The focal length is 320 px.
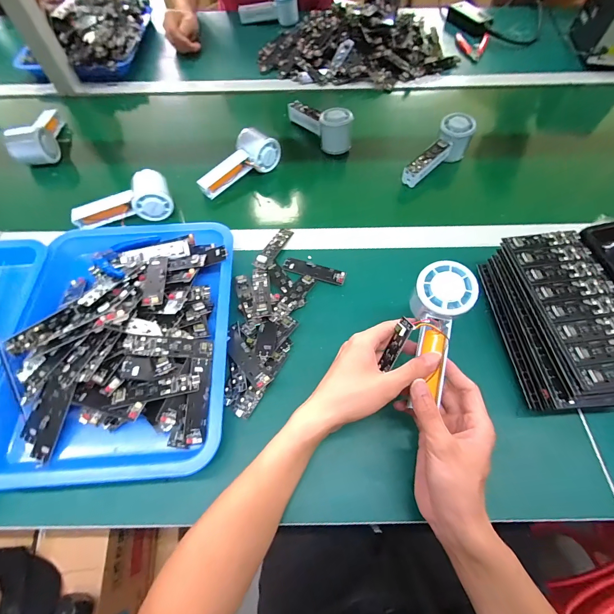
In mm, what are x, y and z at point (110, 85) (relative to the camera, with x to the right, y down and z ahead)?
(-457, -514, 735)

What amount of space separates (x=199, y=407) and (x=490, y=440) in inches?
11.57

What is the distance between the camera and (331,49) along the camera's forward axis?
719 millimetres

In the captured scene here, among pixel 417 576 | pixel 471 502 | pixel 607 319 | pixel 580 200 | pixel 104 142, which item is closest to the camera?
pixel 471 502

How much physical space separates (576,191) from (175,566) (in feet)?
5.064

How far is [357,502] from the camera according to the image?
32.2 centimetres

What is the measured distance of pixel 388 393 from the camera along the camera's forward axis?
29.0 centimetres

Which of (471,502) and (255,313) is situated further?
(255,313)

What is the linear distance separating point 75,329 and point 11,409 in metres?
0.116

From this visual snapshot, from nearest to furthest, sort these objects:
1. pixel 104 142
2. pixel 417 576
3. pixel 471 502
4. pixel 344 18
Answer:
pixel 471 502, pixel 417 576, pixel 344 18, pixel 104 142

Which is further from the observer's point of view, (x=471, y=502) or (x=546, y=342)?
(x=546, y=342)

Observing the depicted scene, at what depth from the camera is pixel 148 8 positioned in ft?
2.737

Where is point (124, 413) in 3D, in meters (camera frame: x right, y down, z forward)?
(-0.191, 0.112, 0.332)

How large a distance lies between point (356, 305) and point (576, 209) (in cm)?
125.0

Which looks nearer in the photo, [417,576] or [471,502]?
[471,502]

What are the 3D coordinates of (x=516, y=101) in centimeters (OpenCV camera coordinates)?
(75.4, -74.1, 114.0)

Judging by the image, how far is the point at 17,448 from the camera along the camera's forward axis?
0.351 meters

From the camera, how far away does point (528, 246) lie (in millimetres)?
402

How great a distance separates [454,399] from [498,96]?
1353 mm

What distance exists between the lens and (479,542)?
0.257 metres

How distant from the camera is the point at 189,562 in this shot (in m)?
0.261

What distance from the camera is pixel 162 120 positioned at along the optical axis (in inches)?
33.85

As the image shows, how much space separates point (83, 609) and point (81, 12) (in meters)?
1.119
